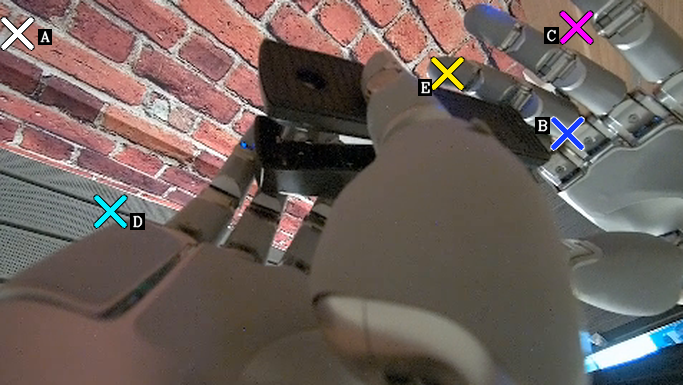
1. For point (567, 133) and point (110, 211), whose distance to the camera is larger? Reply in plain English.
Point (110, 211) is farther.
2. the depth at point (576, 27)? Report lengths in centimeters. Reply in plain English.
Somewhere near 54.4 cm.
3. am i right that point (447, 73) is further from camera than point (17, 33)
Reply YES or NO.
NO
